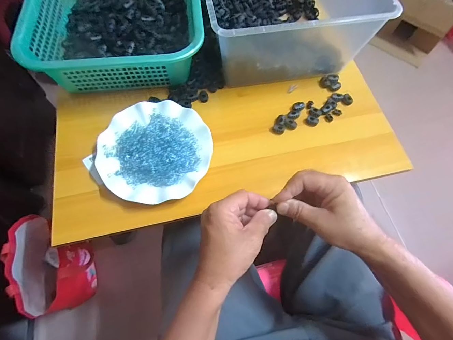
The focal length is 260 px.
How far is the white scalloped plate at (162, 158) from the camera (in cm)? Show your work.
Edges: (95, 152), (213, 152)
Actual size ≈ 19.4 cm
Apparent size = 213 - 95 = 118 px
Depth = focal length * actual size / apparent size = 260 * 19.4 / 118 = 42.7 cm
